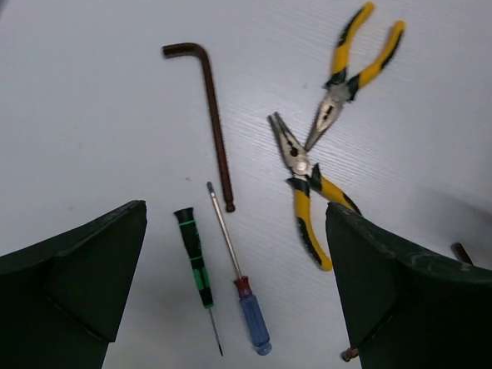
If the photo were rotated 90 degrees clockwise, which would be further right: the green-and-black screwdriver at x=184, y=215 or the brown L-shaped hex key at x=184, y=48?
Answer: The brown L-shaped hex key
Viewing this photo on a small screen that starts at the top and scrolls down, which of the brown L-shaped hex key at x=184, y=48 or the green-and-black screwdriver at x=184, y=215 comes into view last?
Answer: The green-and-black screwdriver
